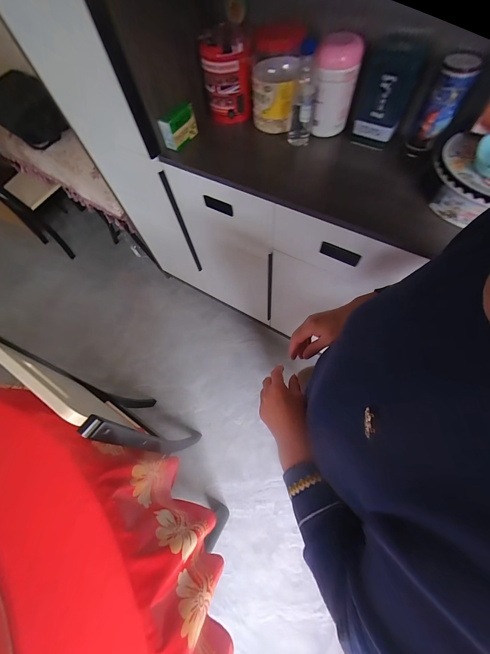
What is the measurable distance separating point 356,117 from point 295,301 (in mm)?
541

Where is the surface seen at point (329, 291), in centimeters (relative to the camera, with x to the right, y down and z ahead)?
(27.2, -11.6, 77.9)

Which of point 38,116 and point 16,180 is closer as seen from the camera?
point 38,116

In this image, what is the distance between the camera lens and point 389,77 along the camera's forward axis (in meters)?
0.561

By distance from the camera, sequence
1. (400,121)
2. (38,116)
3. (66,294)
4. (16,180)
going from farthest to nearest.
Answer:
(66,294), (16,180), (38,116), (400,121)

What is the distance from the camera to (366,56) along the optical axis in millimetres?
585

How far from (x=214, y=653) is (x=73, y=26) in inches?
55.87

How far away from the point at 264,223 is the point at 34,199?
1547mm

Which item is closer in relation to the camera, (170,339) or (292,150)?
(292,150)

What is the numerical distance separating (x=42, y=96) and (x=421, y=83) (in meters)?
1.487

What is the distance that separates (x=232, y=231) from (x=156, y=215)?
15.76 inches

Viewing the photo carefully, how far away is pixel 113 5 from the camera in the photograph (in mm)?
452

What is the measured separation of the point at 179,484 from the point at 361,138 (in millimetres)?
1486

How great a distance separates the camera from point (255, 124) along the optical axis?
0.760 m

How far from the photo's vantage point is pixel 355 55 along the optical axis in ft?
1.905

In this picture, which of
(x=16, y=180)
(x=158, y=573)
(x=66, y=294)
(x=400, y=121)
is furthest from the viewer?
(x=66, y=294)

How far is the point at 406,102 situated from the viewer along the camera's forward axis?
23.42 inches

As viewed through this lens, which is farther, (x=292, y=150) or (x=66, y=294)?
(x=66, y=294)

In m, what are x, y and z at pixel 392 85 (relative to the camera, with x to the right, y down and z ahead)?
(0.350, -0.570, 0.571)

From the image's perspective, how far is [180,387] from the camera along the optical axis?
1.348 metres

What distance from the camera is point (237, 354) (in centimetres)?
142.2

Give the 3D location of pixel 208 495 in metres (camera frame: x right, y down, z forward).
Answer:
(-0.172, 0.793, 1.135)

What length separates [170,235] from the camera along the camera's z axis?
106.6 cm
